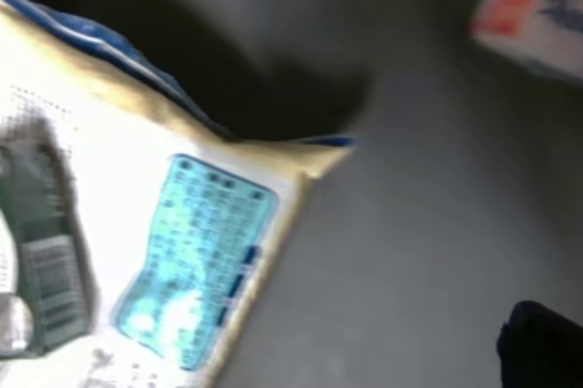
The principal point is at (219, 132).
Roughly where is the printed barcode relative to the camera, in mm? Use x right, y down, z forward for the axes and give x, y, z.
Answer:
(-48, 53, 172)
